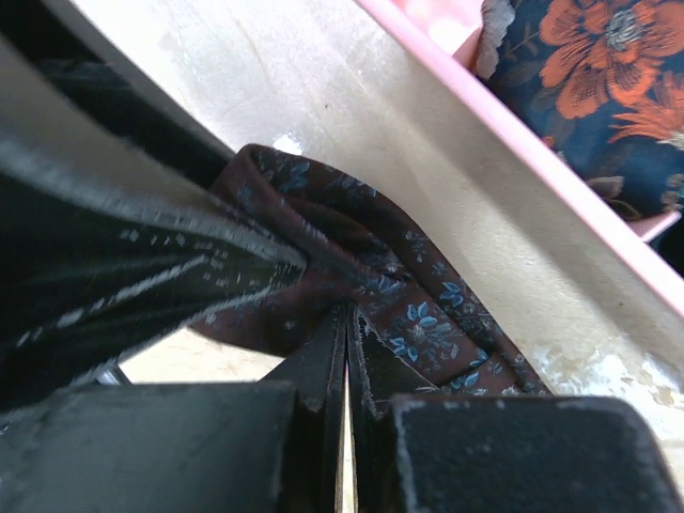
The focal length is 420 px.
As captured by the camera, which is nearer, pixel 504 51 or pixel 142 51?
pixel 504 51

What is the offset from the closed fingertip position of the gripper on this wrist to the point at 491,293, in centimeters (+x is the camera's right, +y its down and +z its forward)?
(6.1, -0.5, 2.8)

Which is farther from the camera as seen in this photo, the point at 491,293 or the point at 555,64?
the point at 491,293

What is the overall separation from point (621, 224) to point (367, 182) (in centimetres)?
11.5

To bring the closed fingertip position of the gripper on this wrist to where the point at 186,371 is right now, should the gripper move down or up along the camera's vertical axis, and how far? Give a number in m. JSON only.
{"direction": "down", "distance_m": 0.042}

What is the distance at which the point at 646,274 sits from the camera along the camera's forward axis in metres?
0.085

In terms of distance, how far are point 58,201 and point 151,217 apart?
1.4cm

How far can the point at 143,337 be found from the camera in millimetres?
100

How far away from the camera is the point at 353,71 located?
18.0cm

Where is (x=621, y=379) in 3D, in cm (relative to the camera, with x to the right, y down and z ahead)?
(10.9, 4.7, 16.7)

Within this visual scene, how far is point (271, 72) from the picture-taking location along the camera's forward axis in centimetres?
19.1

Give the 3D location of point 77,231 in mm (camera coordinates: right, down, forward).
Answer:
(-48, -6, 72)

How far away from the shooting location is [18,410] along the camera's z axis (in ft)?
0.273

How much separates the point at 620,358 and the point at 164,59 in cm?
24.8

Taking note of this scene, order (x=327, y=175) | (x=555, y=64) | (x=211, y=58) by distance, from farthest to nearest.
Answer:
(x=211, y=58) → (x=327, y=175) → (x=555, y=64)

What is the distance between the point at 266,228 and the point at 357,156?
3.51 inches

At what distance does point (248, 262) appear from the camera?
0.107m

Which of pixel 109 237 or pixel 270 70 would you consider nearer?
pixel 109 237

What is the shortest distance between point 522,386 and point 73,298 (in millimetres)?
158

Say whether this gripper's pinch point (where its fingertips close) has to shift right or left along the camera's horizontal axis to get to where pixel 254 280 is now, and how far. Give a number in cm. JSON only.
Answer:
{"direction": "left", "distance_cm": 2.4}

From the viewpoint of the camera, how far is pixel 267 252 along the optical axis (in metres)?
0.106

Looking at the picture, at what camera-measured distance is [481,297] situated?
17.9 centimetres

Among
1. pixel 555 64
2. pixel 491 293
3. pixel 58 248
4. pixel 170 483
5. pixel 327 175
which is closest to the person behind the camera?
pixel 170 483

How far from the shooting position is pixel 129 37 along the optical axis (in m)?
0.211

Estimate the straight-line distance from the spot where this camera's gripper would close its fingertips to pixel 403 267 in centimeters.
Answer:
2.8

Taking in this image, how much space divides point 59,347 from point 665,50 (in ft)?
0.476

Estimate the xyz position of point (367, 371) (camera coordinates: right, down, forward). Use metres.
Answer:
(0.004, 0.023, 0.090)
